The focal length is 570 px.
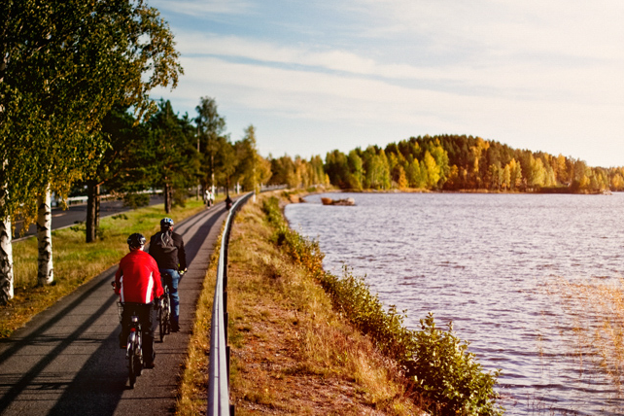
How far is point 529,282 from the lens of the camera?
2687 centimetres

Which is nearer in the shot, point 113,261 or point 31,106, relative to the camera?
point 31,106

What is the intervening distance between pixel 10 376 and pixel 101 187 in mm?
21949

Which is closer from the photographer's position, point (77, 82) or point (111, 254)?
point (77, 82)

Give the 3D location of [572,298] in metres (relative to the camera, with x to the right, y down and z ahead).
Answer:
(10.37, 3.59, 23.09)

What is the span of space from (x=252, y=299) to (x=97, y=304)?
391 cm

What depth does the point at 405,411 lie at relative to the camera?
942 cm

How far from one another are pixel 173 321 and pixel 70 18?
7387 millimetres

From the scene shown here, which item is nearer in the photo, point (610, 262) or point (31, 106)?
point (31, 106)

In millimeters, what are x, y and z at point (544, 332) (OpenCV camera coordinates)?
(7121, 3803, 17830)

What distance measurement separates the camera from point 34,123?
12.2m

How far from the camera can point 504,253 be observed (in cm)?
3813

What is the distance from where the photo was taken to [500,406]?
35.9 ft

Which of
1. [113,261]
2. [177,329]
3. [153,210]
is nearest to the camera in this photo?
[177,329]

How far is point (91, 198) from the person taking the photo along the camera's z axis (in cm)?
2920

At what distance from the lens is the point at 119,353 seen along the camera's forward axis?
10.2m

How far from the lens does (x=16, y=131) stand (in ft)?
39.5

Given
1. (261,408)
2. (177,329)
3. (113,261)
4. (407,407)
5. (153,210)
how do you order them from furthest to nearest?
(153,210), (113,261), (177,329), (407,407), (261,408)

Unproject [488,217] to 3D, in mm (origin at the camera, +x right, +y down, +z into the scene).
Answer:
(24174, 1216, 78767)

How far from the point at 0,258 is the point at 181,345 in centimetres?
644

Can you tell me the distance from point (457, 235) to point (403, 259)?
61.9ft

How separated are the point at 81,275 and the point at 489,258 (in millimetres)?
24797

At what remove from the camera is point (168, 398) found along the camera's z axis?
311 inches
